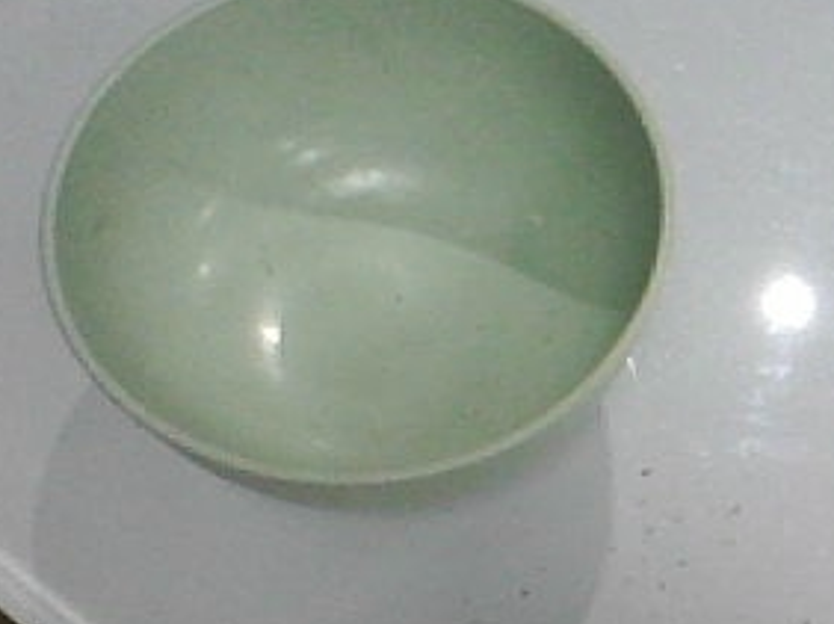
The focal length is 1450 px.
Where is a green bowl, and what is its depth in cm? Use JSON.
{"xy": [353, 220], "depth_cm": 36.5}
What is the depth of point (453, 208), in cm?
36.6
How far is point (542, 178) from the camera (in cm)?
35.4
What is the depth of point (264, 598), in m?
0.34
